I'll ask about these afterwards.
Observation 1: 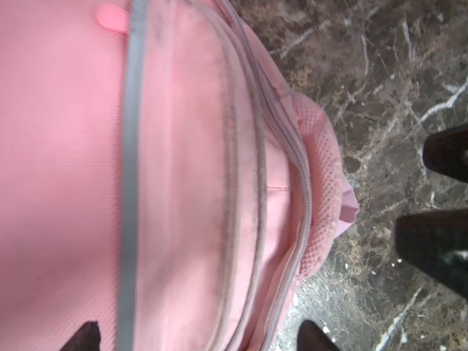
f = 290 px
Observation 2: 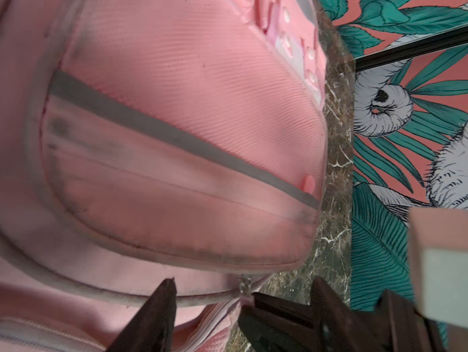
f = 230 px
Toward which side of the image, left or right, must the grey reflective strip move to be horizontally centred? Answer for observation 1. right
